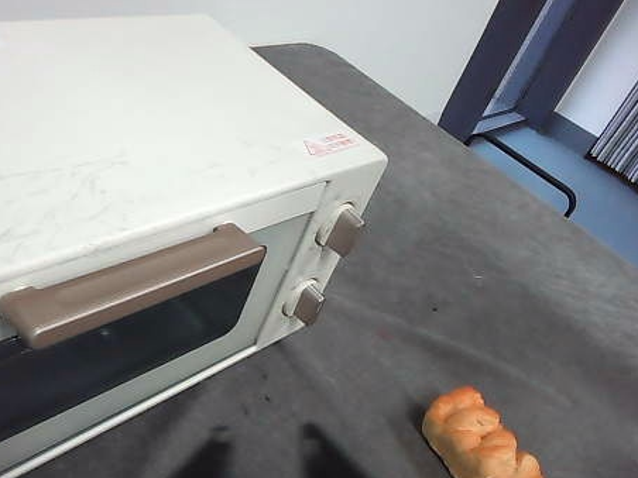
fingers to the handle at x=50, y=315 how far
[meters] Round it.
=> 0.17 metres
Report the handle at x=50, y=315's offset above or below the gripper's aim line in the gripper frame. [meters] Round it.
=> 0.03 metres down
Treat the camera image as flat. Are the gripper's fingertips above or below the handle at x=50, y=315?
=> below
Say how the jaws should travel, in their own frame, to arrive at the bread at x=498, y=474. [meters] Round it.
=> 0.17 metres to the right, 0.23 metres down, 0.30 metres forward
